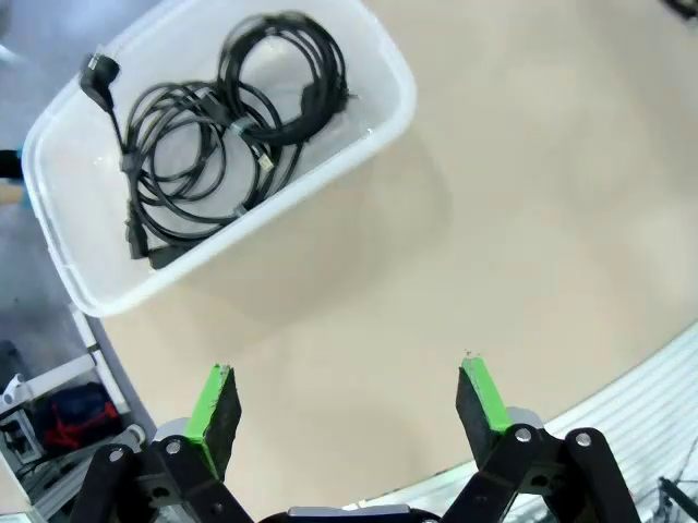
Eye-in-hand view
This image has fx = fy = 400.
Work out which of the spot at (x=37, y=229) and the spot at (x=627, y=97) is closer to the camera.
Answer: the spot at (x=627, y=97)
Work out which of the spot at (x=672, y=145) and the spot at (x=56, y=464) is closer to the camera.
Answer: the spot at (x=672, y=145)
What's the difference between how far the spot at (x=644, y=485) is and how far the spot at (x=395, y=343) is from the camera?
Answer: approximately 5.6 inches
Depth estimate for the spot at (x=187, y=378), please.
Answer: approximately 16.2 inches
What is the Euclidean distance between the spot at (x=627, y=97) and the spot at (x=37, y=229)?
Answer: approximately 77.7 inches
